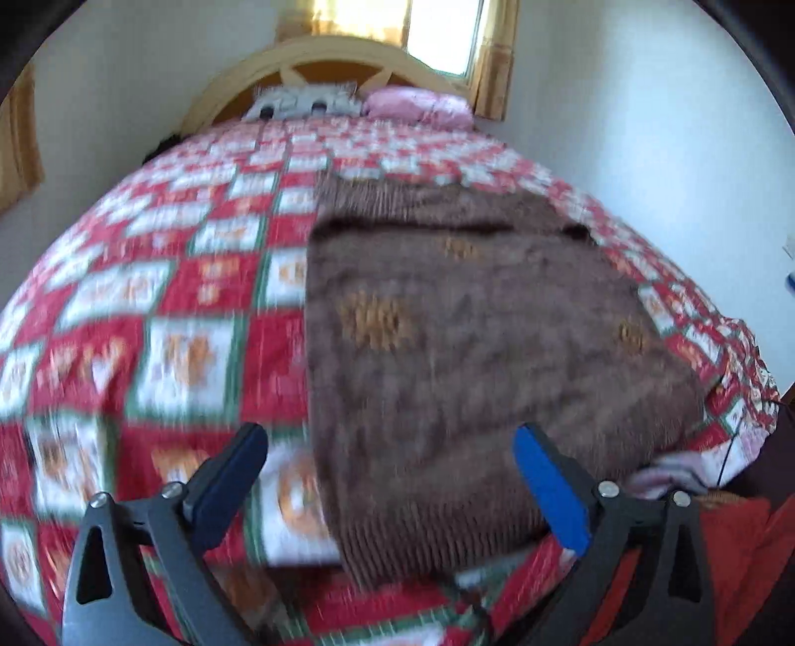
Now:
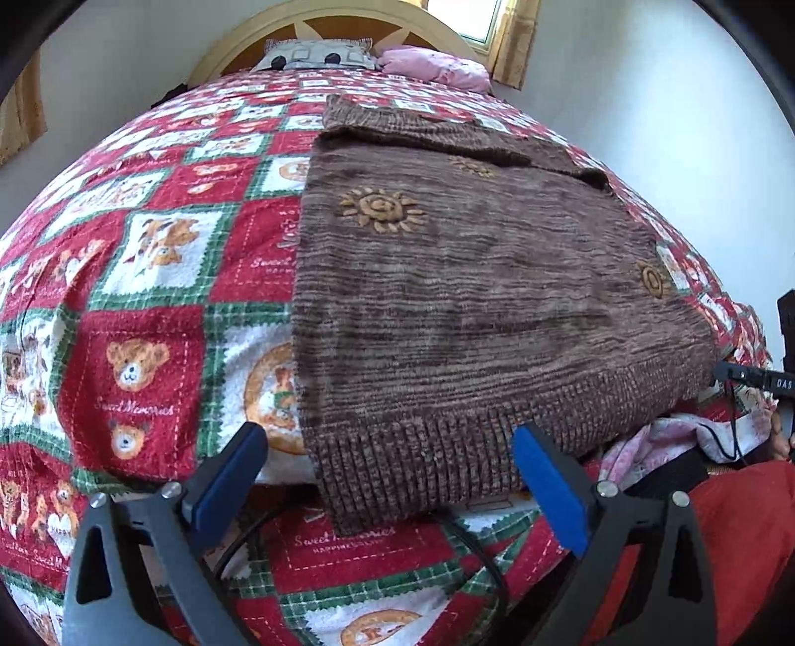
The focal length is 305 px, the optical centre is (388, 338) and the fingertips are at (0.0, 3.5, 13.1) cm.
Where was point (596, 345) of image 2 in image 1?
[567, 424]
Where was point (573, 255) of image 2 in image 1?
[550, 334]
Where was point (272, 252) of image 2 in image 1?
[285, 369]
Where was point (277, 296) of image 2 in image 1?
[295, 415]
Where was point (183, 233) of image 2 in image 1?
[203, 354]
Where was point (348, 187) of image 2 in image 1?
[343, 299]
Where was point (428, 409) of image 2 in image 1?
[422, 501]
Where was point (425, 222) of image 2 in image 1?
[414, 334]
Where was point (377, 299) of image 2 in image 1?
[377, 419]
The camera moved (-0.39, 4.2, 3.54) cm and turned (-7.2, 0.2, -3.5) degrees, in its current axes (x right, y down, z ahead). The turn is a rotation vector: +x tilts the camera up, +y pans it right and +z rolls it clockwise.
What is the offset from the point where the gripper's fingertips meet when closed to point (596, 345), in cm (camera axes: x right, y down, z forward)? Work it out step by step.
Same point in image 1: (567, 424)
Lens distortion: too large to triangulate
Depth ≈ 15.6 cm
Right of the camera ≈ 12.8 cm
Down from the camera ≈ 0.4 cm
Offset = (right, down, depth) − fingertips = (12.8, 0.4, 15.6) − (0.0, 3.5, 13.1) = (12.8, -3.1, 2.5) cm
If I closed now, would that point be between the fingertips? no
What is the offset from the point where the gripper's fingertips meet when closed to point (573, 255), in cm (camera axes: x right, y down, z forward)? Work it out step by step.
Same point in image 1: (550, 334)
Lens distortion: too large to triangulate
Depth ≈ 20.5 cm
Right of the camera ≈ 14.8 cm
Down from the camera ≈ -6.7 cm
Offset = (right, down, depth) − fingertips = (14.8, -6.7, 20.5) − (0.0, 3.5, 13.1) = (14.8, -10.2, 7.4) cm
If I closed now, would that point be between the fingertips? no
